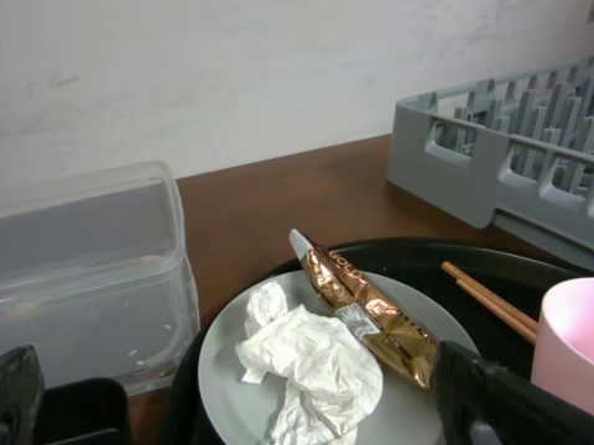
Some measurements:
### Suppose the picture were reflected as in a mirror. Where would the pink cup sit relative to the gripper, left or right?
Left.

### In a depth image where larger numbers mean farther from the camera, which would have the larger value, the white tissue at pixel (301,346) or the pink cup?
The white tissue.

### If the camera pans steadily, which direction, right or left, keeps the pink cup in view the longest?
Right.

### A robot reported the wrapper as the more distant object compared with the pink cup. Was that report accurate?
Yes.

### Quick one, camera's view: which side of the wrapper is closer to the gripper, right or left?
Left.

